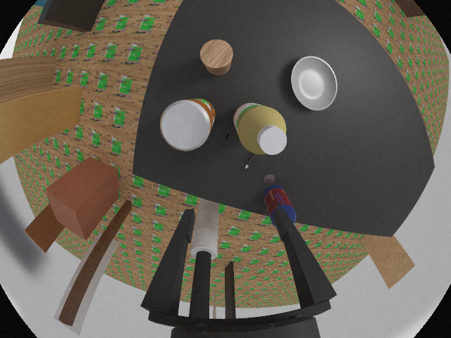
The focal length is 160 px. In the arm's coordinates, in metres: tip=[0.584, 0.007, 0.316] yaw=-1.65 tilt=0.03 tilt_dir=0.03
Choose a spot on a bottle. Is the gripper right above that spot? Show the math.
Bottle: at (255, 124)
Spot straight below the gripper: (228, 138)
Offset right in the picture ≈ 0.027 m
Offset up in the picture ≈ 0.053 m
Picture right, in the arm's axes = (cos(yaw), sin(yaw)) = (cos(-1.65), sin(-1.65)) = (-0.079, -0.997)
Picture up, in the arm's axes = (-sin(yaw), cos(yaw)) = (0.997, -0.079)
Move = offset right × picture right + offset up × picture up = 0.027 × (-0.079, -0.997) + 0.053 × (0.997, -0.079) = (0.051, -0.031) m
Target = tip + move = (0.584, 0.007) + (0.051, -0.031) = (0.635, -0.024) m
Length of the move = √(0.051² + (-0.031)²) = 0.060 m
Lined up (within 0.02 m)? 0.060 ≥ 0.02, so no
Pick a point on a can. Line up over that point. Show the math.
Can: at (187, 123)
Spot straight below the gripper: (228, 138)
Offset right in the picture ≈ -0.053 m
Offset up in the picture ≈ 0.053 m
Picture right, in the arm's axes = (cos(yaw), sin(yaw)) = (cos(-1.65), sin(-1.65)) = (-0.079, -0.997)
Picture up, in the arm's axes = (-sin(yaw), cos(yaw)) = (0.997, -0.079)
Move = offset right × picture right + offset up × picture up = -0.053 × (-0.079, -0.997) + 0.053 × (0.997, -0.079) = (0.057, 0.049) m
Target = tip + move = (0.584, 0.007) + (0.057, 0.049) = (0.641, 0.056) m
Length of the move = √(0.057² + 0.049²) = 0.075 m
Lined up before the move (within 0.02 m)? 0.075 ≥ 0.02, so no
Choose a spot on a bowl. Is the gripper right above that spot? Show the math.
Bowl: at (313, 83)
Spot straight below the gripper: (228, 138)
Offset right in the picture ≈ 0.175 m
Offset up in the picture ≈ 0.131 m
Picture right, in the arm's axes = (cos(yaw), sin(yaw)) = (cos(-1.65), sin(-1.65)) = (-0.079, -0.997)
Picture up, in the arm's axes = (-sin(yaw), cos(yaw)) = (0.997, -0.079)
Move = offset right × picture right + offset up × picture up = 0.175 × (-0.079, -0.997) + 0.131 × (0.997, -0.079) = (0.117, -0.185) m
Target = tip + move = (0.584, 0.007) + (0.117, -0.185) = (0.701, -0.178) m
Length of the move = √(0.117² + (-0.185)²) = 0.219 m
Lined up (within 0.02 m)? 0.219 ≥ 0.02, so no
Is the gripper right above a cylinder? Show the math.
Cylinder: at (216, 56)
Spot straight below the gripper: (228, 138)
Offset right in the picture ≈ -0.021 m
Offset up in the picture ≈ 0.145 m
Picture right, in the arm's axes = (cos(yaw), sin(yaw)) = (cos(-1.65), sin(-1.65)) = (-0.079, -0.997)
Picture up, in the arm's axes = (-sin(yaw), cos(yaw)) = (0.997, -0.079)
Move = offset right × picture right + offset up × picture up = -0.021 × (-0.079, -0.997) + 0.145 × (0.997, -0.079) = (0.146, 0.009) m
Target = tip + move = (0.584, 0.007) + (0.146, 0.009) = (0.730, 0.016) m
Length of the move = √(0.146² + 0.009²) = 0.146 m
Lined up (within 0.02 m)? 0.146 ≥ 0.02, so no
